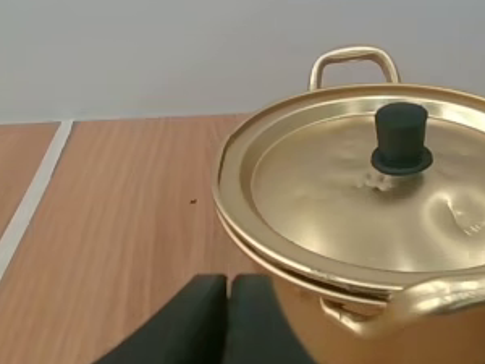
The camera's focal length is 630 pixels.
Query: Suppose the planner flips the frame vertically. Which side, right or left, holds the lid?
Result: right
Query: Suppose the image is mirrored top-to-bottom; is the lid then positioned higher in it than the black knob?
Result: yes
